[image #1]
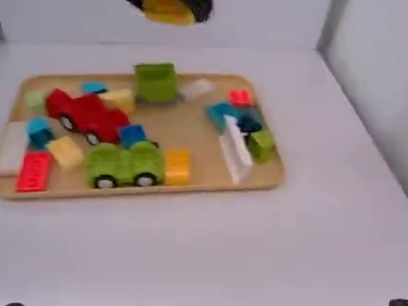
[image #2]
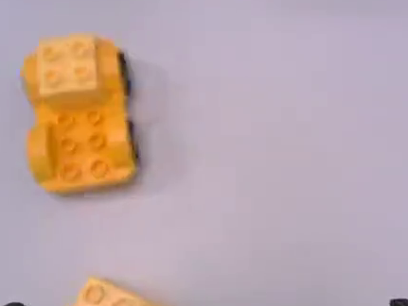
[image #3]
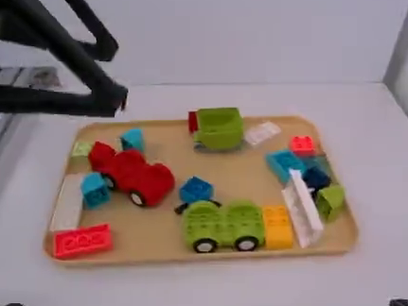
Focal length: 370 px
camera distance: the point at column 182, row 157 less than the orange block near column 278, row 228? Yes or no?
No.
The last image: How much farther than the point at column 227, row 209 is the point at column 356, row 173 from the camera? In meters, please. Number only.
0.093
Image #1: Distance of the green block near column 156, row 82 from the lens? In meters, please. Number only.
0.582
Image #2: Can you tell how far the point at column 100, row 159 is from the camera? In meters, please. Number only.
0.203
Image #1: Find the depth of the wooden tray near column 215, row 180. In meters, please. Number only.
0.491
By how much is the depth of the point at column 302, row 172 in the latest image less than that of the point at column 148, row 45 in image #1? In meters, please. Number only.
0.264
